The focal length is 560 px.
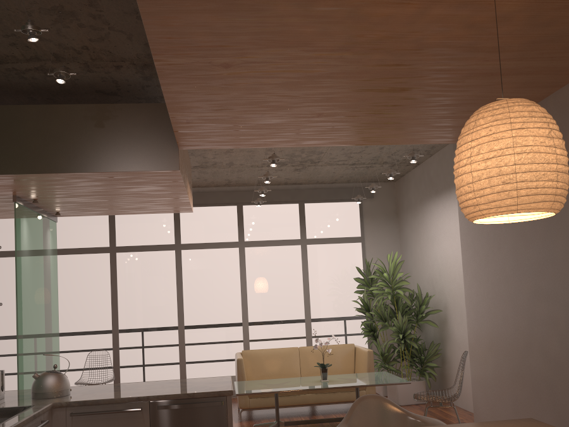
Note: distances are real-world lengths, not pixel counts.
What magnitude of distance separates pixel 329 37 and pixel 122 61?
2148mm

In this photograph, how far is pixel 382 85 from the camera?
3544 mm

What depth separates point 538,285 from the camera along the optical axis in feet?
13.2

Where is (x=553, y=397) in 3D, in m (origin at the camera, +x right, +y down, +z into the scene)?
(1.89, 1.29, 3.84)

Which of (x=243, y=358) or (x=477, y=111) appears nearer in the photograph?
(x=477, y=111)

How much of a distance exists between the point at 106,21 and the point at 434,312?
5.49m

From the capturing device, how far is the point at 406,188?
29.5 feet

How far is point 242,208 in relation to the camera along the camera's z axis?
9146 mm

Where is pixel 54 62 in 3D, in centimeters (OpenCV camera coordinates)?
(-176, -115, 438)

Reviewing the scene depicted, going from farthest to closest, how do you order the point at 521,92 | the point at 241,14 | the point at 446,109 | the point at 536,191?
the point at 446,109 → the point at 521,92 → the point at 241,14 → the point at 536,191

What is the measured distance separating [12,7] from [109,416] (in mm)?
2685

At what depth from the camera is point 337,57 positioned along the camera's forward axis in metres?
3.11

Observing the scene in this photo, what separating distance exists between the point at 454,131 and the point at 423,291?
4.17 meters

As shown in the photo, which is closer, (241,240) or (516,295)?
(516,295)

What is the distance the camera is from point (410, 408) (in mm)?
7149

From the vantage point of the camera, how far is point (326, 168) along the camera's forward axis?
27.2 feet

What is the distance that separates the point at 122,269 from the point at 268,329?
2506 mm

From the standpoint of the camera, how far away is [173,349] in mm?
8669

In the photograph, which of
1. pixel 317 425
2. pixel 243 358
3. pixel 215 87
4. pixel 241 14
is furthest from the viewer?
pixel 243 358

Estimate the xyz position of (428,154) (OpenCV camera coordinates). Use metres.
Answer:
(1.99, -0.80, 7.80)

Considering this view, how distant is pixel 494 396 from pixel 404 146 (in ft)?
11.7

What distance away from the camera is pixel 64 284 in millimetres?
8650

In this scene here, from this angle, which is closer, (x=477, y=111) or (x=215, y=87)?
(x=477, y=111)
